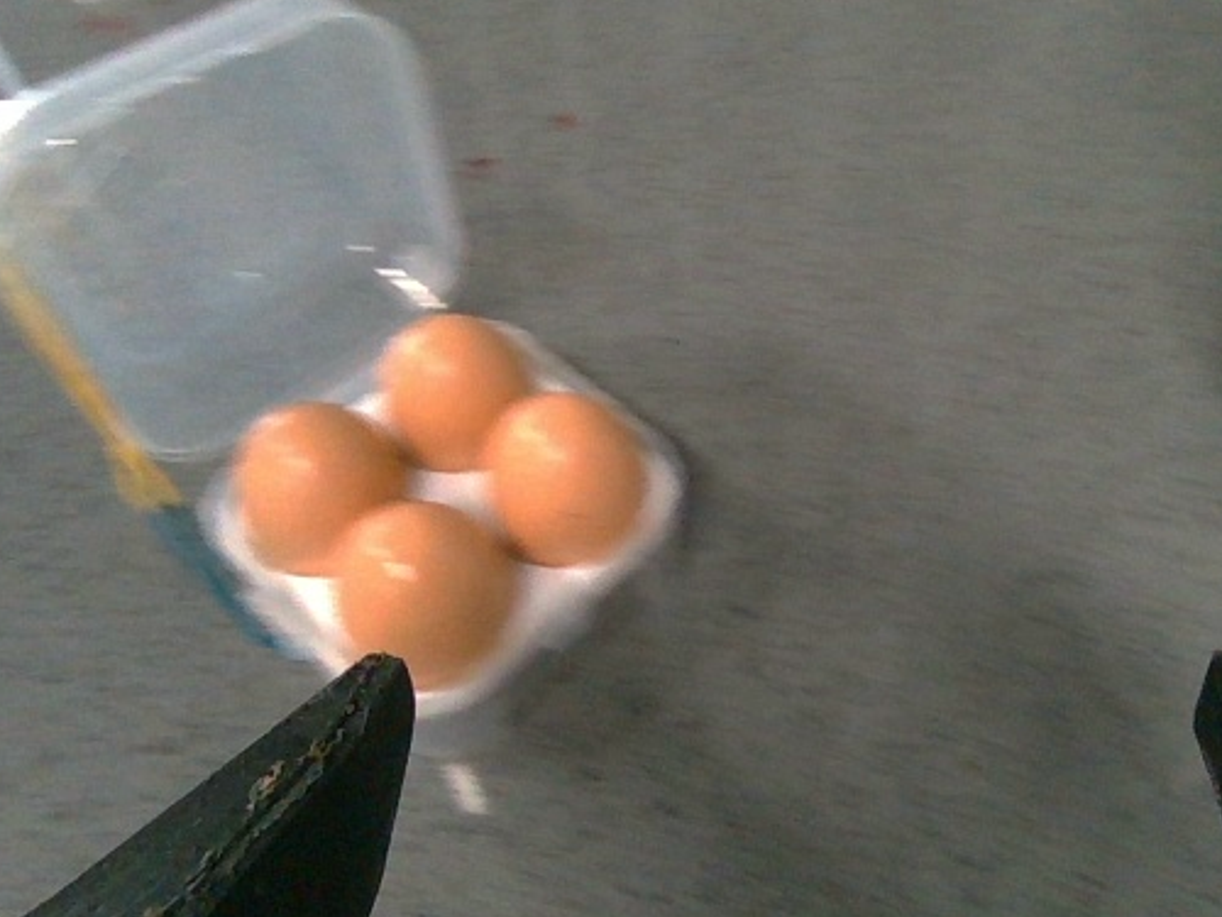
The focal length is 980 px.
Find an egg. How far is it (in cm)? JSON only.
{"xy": [316, 465], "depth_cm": 23.8}
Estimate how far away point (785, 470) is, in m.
0.298
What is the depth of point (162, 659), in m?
0.266
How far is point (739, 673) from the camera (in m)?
0.256
